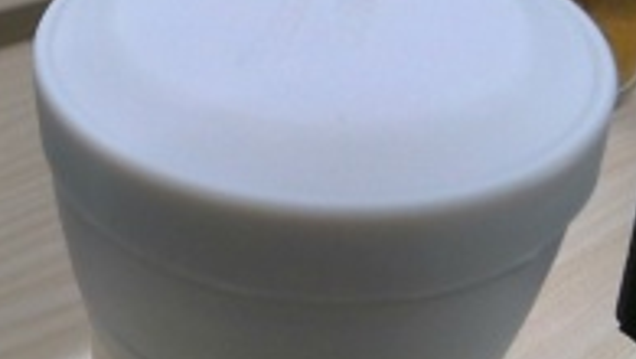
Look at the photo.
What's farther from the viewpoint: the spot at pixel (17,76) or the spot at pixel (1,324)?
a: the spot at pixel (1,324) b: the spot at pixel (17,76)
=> b
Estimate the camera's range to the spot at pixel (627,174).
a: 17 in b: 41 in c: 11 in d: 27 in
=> c
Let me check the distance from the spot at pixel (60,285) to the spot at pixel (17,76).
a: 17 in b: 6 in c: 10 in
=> b
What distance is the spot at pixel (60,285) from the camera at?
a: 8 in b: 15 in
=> a
